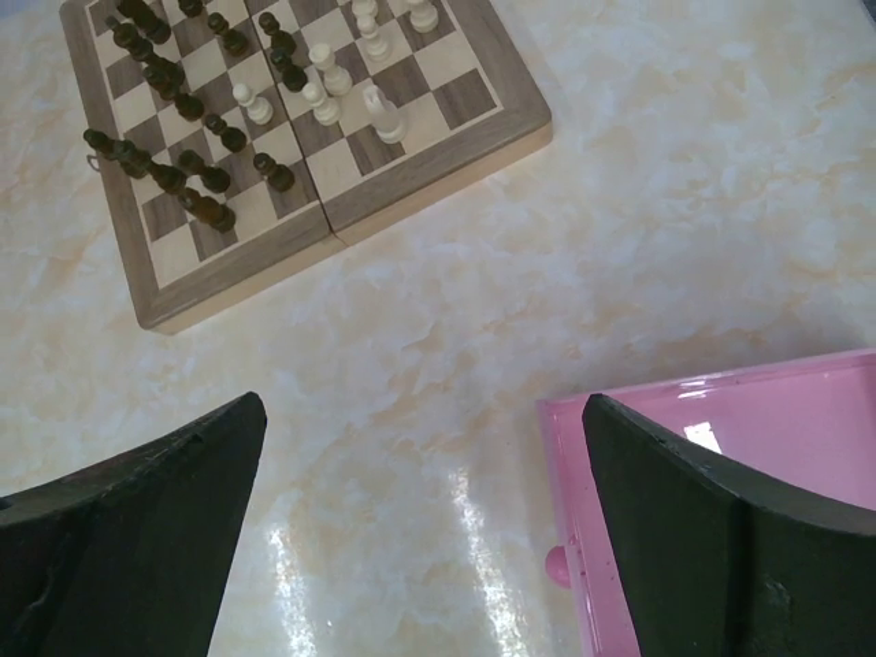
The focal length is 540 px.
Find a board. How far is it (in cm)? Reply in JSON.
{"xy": [460, 85], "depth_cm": 31.9}
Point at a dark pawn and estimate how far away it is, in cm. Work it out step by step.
Position in the image: (281, 178)
Edges: (257, 154), (291, 188)
Size in pixels = √((291 - 257)² + (188 - 154)²) = 48 px
True size ≈ 2.8 cm
Depth = focal length · true size / size in pixels = 540 · 2.8 / 48 = 31.5 cm
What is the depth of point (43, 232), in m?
0.41
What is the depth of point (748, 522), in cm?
7.4
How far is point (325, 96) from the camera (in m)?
0.33
